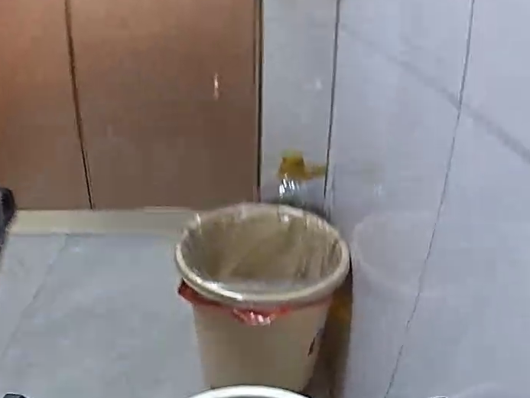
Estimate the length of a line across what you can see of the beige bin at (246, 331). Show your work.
True size ≈ 22.8 cm
Edges: (181, 293), (331, 300)
Size in the image = √((331 - 181)² + (300 - 293)²) = 150 px
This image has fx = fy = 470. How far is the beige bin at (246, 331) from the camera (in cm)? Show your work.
Distance = focal length × true size / size in the image = 470 × 22.8 / 150 = 71.4 cm
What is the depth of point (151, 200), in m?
1.25
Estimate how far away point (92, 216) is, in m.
1.28
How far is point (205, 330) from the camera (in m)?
0.76
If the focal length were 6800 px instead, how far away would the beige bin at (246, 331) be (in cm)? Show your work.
Distance = focal length × true size / size in the image = 6800 × 22.8 / 150 = 1033.6 cm
